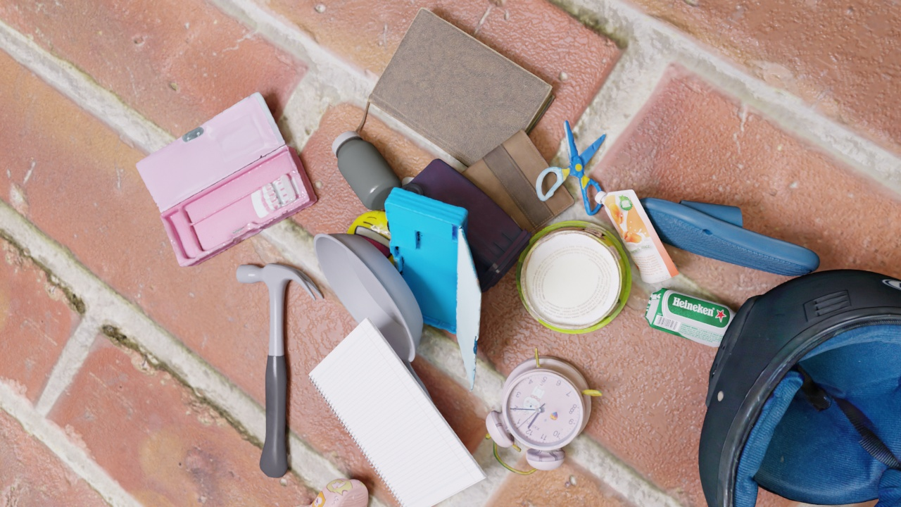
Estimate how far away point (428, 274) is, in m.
0.73
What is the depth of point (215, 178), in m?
0.92
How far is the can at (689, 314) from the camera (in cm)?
78.9
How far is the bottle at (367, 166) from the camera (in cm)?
87.4
